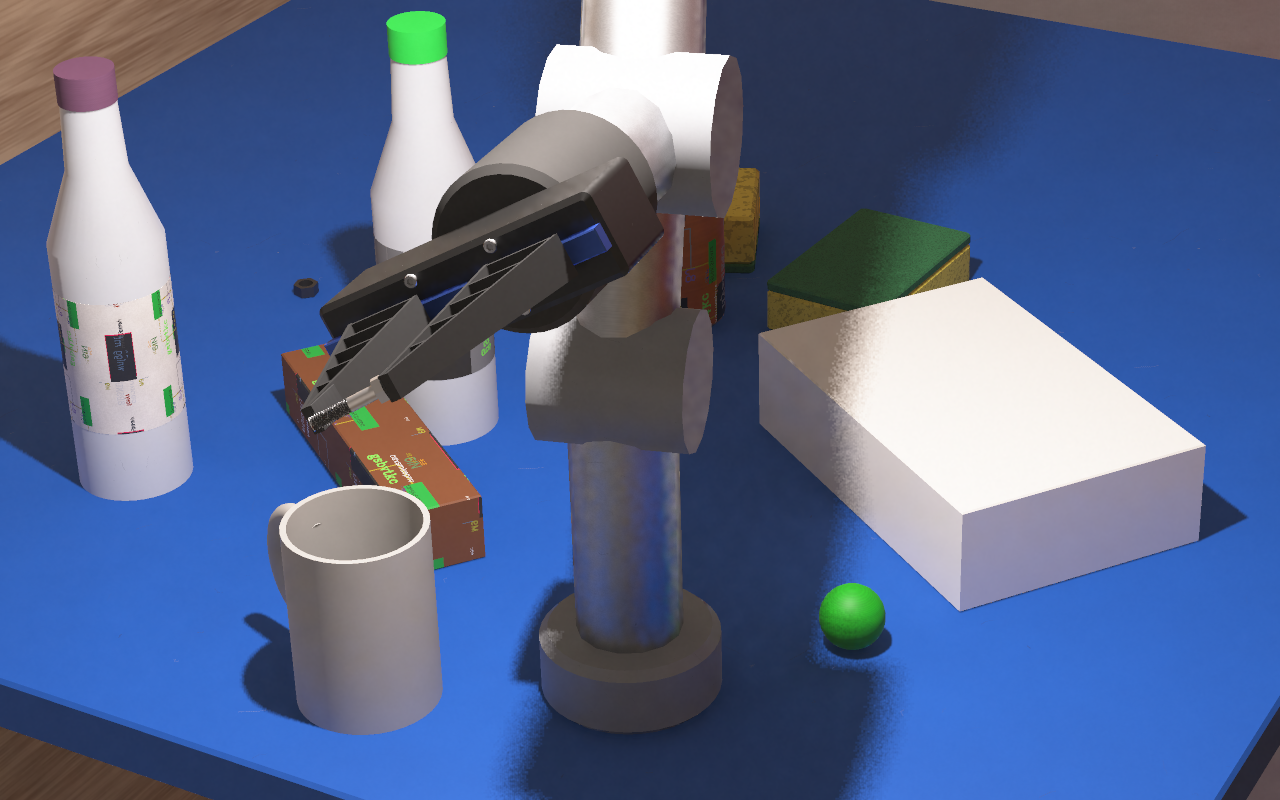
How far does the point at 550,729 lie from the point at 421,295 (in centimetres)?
38.1

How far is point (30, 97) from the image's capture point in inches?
74.97

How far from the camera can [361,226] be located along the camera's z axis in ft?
5.89

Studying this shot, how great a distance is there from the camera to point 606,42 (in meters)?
1.13

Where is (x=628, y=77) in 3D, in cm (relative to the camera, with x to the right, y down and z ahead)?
(-0.4, -12.4, 111.2)

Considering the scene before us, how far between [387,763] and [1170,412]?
0.50 m

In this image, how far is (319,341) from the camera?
5.451 ft

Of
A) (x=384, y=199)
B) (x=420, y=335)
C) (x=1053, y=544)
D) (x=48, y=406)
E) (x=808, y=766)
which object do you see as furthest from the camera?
(x=48, y=406)

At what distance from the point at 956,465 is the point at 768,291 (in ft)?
0.89

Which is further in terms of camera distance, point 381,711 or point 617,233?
point 381,711

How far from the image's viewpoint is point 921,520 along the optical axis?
4.624ft

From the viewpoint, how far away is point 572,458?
127.7cm

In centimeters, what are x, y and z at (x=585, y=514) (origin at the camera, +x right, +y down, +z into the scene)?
(-2.4, 5.1, 128.3)

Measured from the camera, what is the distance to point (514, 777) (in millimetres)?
1289

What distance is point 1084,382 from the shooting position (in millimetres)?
1476

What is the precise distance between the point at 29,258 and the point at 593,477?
623 mm

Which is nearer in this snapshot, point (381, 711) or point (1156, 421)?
point (381, 711)
